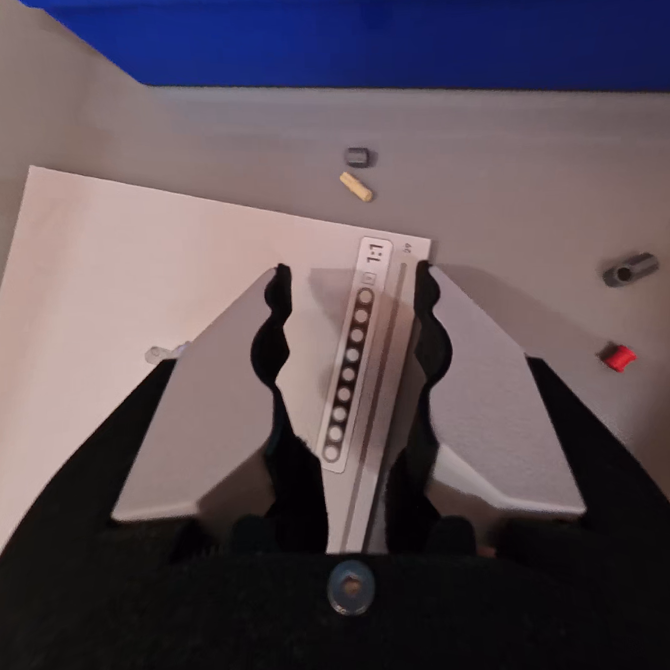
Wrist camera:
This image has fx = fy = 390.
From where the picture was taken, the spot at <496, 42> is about 12 centimetres away.
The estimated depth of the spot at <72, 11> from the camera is 14 centimetres.
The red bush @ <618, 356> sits 14 centimetres from the camera.
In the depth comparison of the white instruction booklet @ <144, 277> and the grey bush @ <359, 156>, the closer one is the grey bush.
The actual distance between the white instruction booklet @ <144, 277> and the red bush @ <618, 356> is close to 20 centimetres.
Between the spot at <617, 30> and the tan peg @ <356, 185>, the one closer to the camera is the spot at <617, 30>.
